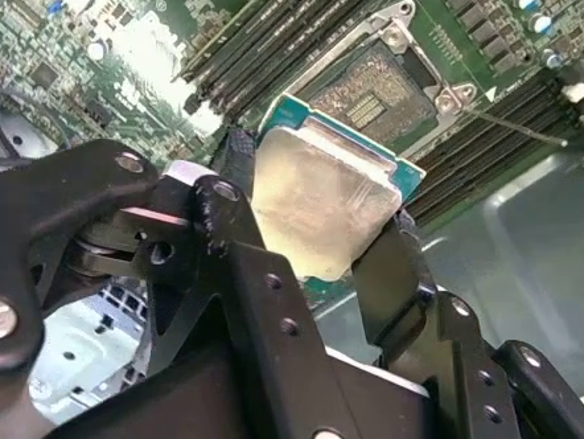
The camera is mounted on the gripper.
Tell me how far into the scene the spot at 402,69 sits, measured from the camera. Report lengths in centimeters. Format: JSON
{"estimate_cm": 27.1}
Distance of the spot at 323,291 from the lens (centimeters)? Format: JSON
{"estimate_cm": 16.4}
Which is at less depth: the spot at 334,431 or the spot at 547,143? Format: JSON
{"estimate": "spot at 334,431"}
Is the spot at 336,319 or the spot at 167,288 the nearer one? Format: JSON
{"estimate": "spot at 167,288"}
Let me know the depth of the spot at 550,65. Report lengths in centimeters. Format: JSON
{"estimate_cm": 26.4}
What's the spatial distance between the spot at 547,143 and the spot at 550,65 (centimeters)? Format: JSON
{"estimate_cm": 4.8}
